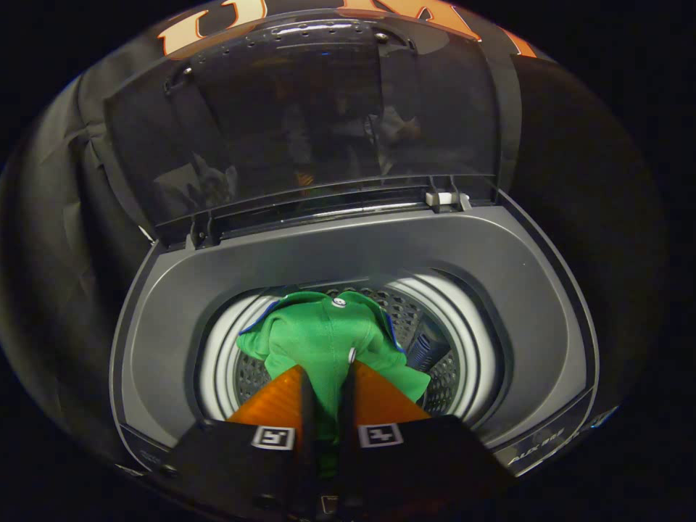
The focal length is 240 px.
Operator: What distance is the washing machine located at (358, 254) from the camera at? I need it in inches. Digits only.
Robot: 8.9
Operator: Which sits further from the lens, the spot at (400, 268) or the spot at (176, 135)?
Robot: spot at (400, 268)
Operator: The spot at (426, 218) is how far from the camera? I need it in inches. Digits only.
Robot: 7.7
Operator: What depth would a depth sensor at the camera report for the spot at (512, 215)? I need it in inches. Digits only.
Robot: 7.3
Operator: How much distance separates the camera from the spot at (274, 117)? I need it in inches. Digits only.
Robot: 5.9
Operator: depth check: the spot at (412, 264) vs the spot at (290, 95), which is farther
Robot: spot at (412, 264)
Operator: how far is the washing machine located at (358, 254) from the spot at (176, 135) in real life
I need it in inches. Digits only.
Robot: 8.5
